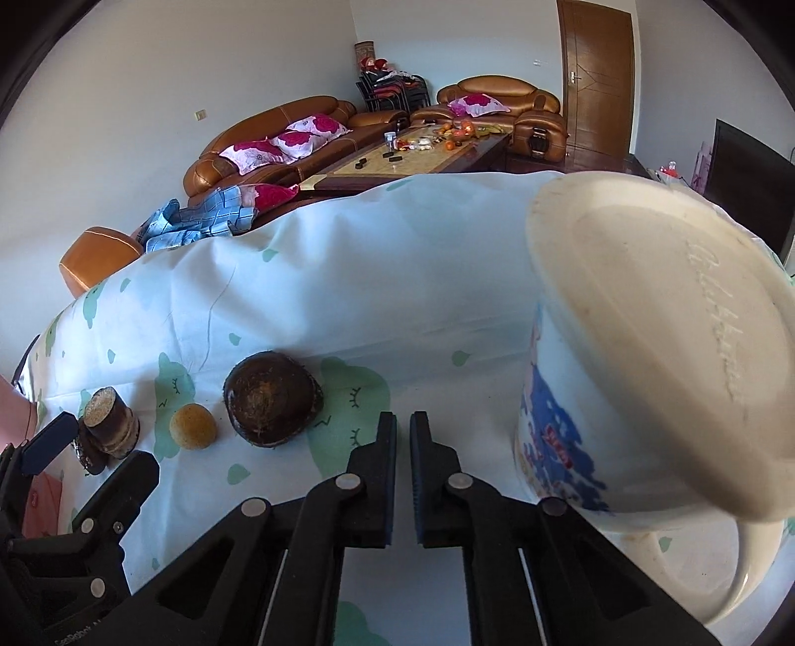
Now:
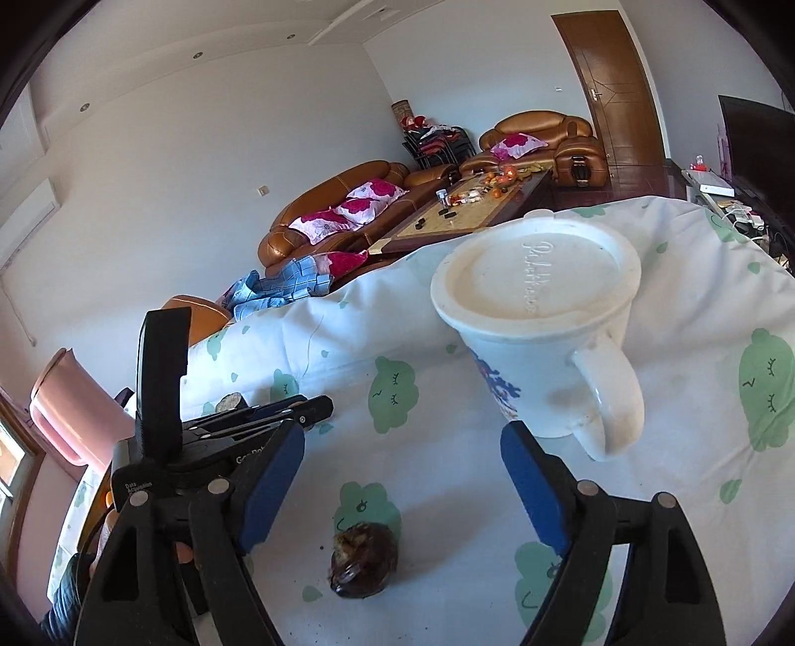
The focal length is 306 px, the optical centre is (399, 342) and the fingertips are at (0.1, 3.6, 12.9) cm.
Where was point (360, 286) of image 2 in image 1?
[302, 226]
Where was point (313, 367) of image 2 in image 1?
[215, 358]
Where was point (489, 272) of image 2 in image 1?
[635, 253]
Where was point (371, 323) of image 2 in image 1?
[317, 294]
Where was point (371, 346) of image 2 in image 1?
[317, 335]
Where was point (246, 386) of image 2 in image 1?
[125, 374]
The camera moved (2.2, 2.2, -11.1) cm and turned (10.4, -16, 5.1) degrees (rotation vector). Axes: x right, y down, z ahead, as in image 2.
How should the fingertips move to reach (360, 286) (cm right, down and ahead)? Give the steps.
Match in image 1: (302, 226)
Lens distortion: too large to triangulate
Depth ≈ 27.9 cm
Right of the camera = (x − centre x) × depth ÷ focal length = (360 − 399) × 27.9 ÷ 306 = -3.6 cm
Down from the camera = (y − centre y) × depth ÷ focal length = (286 − 342) × 27.9 ÷ 306 = -5.1 cm
Offset = (right, down, depth) − fingertips = (-3.6, -5.1, 27.9) − (0.1, 3.6, 12.9) = (-3.7, -8.7, 15.0) cm
Would the fingertips close on that exact spot? no
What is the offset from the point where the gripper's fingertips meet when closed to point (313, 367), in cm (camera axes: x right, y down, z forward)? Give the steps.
Match in image 1: (215, 358)
Lens distortion: significant, but it mostly cancels in the depth
Corrected for the turn = (215, 358) rotated by (-10.4, 16, -5.1) degrees = (318, 421)
Parallax in y = 421 − 367 = 54 px
Pixels from centre = 421 − 342 = 79 px
Depth = (focal length × move down − pixels from centre × move ahead) ÷ parallax = (306 × 2.2 − 79 × (-11.1)) ÷ 54 = (673.2 − (-876.9)) ÷ 54 = 1550.1 ÷ 54 = 28.7 cm
Right of the camera ≈ -8.4 cm
Down from the camera ≈ 2.5 cm
Offset = (right, down, depth) − fingertips = (-8.4, 2.5, 28.7) − (0.1, 3.6, 12.9) = (-8.5, -1.1, 15.8) cm
Would the fingertips close on that exact spot? no
